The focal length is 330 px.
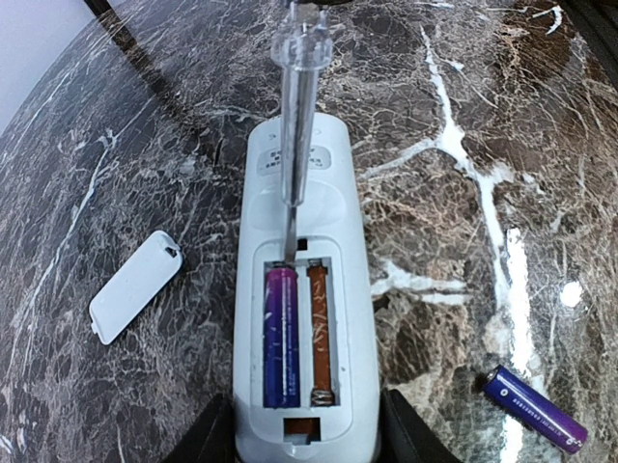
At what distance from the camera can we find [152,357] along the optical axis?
0.127 metres

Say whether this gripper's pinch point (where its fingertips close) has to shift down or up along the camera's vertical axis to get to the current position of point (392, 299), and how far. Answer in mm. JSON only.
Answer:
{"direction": "up", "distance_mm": 31}

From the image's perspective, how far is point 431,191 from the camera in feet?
0.411

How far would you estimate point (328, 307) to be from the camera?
3.81 inches

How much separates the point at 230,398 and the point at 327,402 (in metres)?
0.046

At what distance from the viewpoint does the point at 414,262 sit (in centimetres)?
11.5

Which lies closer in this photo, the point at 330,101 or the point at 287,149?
the point at 287,149

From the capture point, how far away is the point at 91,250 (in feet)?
0.547

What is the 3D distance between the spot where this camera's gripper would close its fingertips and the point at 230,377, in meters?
0.036

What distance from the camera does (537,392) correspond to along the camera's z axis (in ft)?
0.255

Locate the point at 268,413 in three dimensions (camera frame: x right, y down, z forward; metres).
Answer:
(-0.009, 0.050, 0.082)

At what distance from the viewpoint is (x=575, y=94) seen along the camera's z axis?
123 millimetres

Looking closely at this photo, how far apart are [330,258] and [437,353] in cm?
4.9

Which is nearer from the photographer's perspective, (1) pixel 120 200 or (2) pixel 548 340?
(2) pixel 548 340

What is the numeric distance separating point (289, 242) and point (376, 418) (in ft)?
0.197

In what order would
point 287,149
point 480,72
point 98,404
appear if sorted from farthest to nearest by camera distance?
point 480,72, point 98,404, point 287,149

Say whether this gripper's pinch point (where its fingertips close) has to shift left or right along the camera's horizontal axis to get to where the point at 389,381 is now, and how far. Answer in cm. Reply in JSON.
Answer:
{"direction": "right", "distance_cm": 2.7}

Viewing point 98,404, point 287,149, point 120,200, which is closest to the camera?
point 287,149

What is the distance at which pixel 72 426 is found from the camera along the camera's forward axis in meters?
0.121

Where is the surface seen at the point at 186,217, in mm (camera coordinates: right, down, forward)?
(-55, -7, 154)

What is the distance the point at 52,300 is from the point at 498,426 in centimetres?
23.1

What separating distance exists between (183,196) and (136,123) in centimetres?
9.6

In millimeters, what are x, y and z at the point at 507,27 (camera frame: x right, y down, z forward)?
(134, -133, 157)

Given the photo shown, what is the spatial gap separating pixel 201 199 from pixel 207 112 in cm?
6.5

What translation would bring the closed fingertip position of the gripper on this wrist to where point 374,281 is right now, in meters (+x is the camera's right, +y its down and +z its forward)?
(0.024, -0.037, 0.024)

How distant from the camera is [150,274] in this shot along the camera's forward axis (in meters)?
0.141

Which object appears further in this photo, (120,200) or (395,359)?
(120,200)
